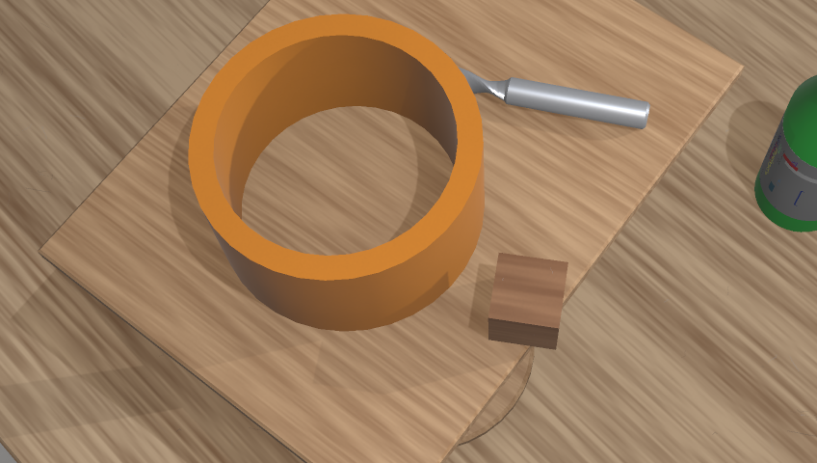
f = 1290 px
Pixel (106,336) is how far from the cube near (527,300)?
The distance separating the cube near (527,300) and pixel (106,336) is roughly 32.4 cm.
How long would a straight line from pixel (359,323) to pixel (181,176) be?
Taking depth into account, pixel (359,323) and pixel (181,176) are 8.7 cm apart.
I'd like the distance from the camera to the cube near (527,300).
Measured from the camera, the cube near (527,300) is 40.4 cm away.
